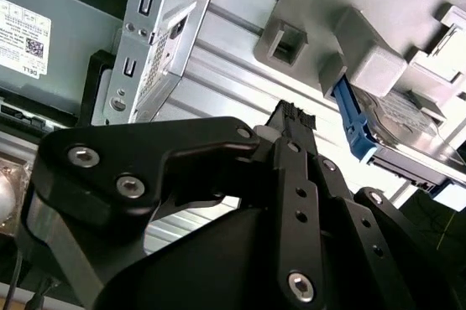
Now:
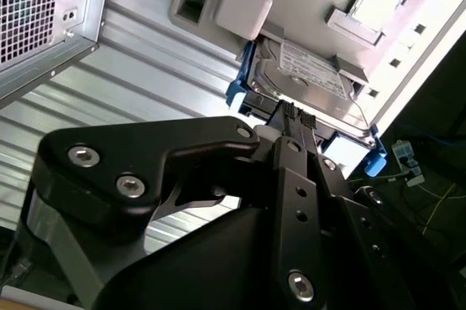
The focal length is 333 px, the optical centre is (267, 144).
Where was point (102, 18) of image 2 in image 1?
[189, 54]
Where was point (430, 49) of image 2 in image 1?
out of view
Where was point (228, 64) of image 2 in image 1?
[305, 96]
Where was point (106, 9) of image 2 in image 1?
[194, 47]
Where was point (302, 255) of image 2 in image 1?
on the gripper
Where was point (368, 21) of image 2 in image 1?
[447, 61]
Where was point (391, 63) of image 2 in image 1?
[460, 96]
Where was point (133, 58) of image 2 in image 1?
[213, 90]
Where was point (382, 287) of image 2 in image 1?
on the gripper
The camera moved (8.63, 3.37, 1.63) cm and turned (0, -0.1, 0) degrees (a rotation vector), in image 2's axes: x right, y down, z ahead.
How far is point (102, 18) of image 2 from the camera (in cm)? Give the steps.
Match in image 1: (189, 54)
Lens distortion: small
Corrected for the turn = (189, 54) rotated by (0, 0.1, 0) degrees = (190, 54)
Shift in x = 190 − 102 = 88 px
Pixels from centre = 190 − 267 = -77 px
Depth = (focal length × move right − pixels from centre × move ahead) ÷ shift = (333 × 8.63 − (-77) × 1.63) ÷ 88 = (2873.79 − (-125.51)) ÷ 88 = 2999.3 ÷ 88 = 34.1 cm
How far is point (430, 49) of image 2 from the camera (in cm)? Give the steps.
Match in image 1: out of view, so can't triangulate
Estimated depth ≈ 34.6 cm
